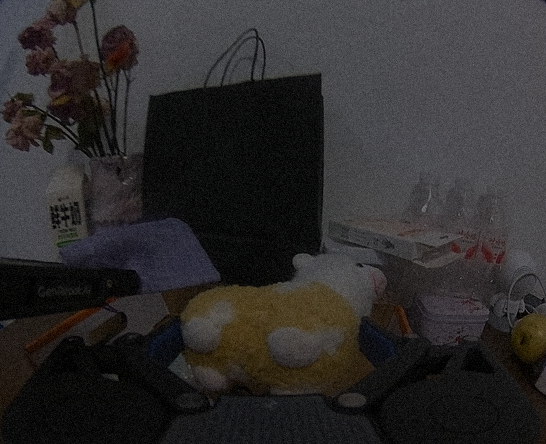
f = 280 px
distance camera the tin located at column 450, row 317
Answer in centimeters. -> 27.0 cm
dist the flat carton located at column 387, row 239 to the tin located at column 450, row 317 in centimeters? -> 13.2 cm
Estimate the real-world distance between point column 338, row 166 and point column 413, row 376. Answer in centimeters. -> 37.4 cm
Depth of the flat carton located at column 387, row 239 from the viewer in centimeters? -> 28.2 cm
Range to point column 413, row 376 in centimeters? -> 6.5 cm
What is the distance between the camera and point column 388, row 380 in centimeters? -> 5.8 cm
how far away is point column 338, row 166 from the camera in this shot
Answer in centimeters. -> 41.0 cm
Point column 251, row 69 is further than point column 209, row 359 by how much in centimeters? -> 30.4 cm
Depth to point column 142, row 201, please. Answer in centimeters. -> 38.4 cm
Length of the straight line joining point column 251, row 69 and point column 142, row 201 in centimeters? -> 27.4 cm
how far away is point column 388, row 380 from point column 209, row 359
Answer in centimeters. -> 7.7 cm
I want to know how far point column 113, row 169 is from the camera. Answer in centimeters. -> 35.7 cm
